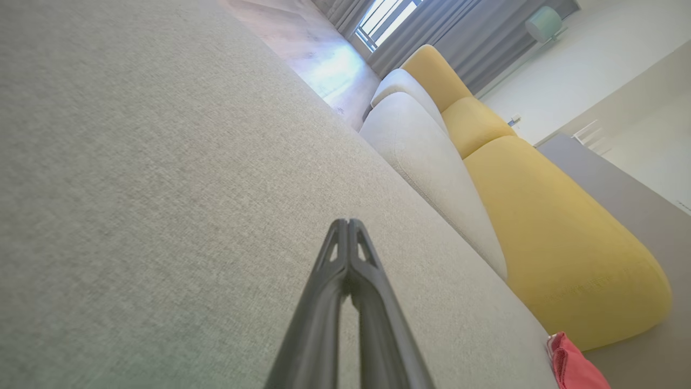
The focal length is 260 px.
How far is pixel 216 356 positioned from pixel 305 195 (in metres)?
0.130

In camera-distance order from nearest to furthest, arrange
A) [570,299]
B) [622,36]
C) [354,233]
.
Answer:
1. [354,233]
2. [570,299]
3. [622,36]

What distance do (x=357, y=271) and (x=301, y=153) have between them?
19.6 cm

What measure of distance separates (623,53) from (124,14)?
2641 millimetres

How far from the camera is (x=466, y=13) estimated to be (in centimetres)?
290.8

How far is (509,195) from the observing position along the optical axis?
110.5cm

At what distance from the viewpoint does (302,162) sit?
0.246m

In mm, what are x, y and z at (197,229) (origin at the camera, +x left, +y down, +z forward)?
(83, 13, 147)

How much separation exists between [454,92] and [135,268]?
2.878 metres

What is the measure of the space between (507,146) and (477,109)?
30.21 inches

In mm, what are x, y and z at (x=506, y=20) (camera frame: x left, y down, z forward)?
(-1820, -2080, 2863)

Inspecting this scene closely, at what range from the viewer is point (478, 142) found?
65.85 inches

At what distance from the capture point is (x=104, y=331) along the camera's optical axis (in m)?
0.102

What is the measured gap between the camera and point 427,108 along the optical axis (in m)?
1.727

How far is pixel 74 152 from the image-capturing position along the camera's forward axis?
12.5 centimetres

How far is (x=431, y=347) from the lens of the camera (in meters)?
0.226

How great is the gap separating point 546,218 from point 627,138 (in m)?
1.286

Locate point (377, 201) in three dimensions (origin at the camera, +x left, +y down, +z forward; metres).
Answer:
(-0.037, -0.004, 0.303)

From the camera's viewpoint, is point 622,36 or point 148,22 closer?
point 148,22

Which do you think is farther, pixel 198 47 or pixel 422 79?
pixel 422 79

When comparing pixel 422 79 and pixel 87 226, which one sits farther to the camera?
pixel 422 79

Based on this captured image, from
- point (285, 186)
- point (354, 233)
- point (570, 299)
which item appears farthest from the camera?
point (570, 299)

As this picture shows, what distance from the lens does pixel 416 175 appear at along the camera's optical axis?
2.146 ft
